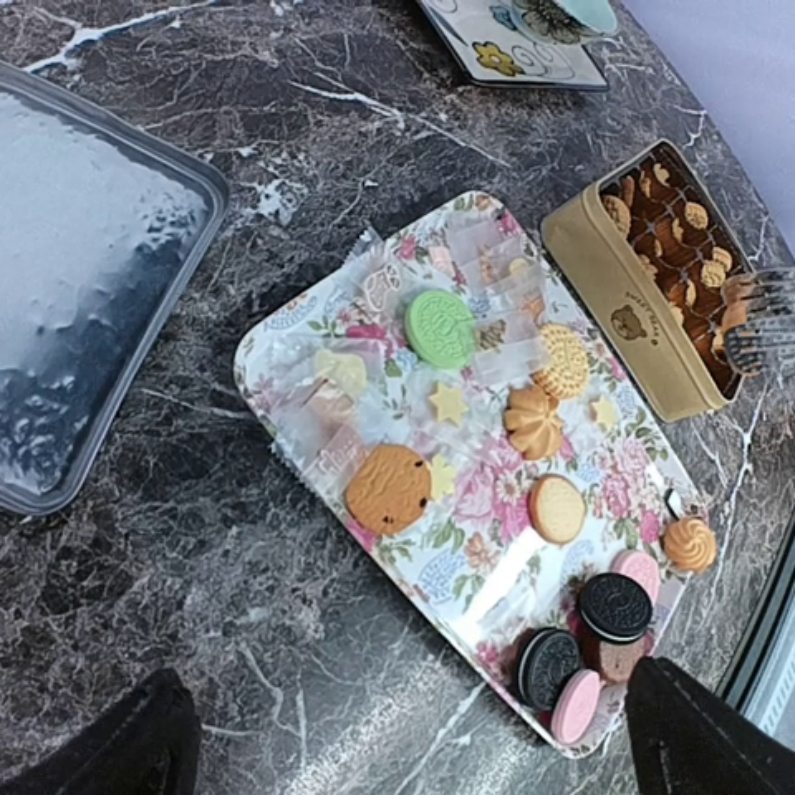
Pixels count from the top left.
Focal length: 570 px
Where do I need to move, side to side and up and down, to be pointing at the green cookie near [439, 322]? Answer: 0.6 inches right, 0.1 inches up
Where do I need to move, side to side and up and down, to be pointing at the gold tin near [598, 260]? Answer: 5.0 inches right, 1.1 inches up
Depth reading at the flowery tray near [487, 580]? Answer: about 11.2 inches
you're the gripper. is the tan cookie near [388, 496] less than 9 inches from your fingertips? Write 1 for yes and 0 for no. Answer: 1
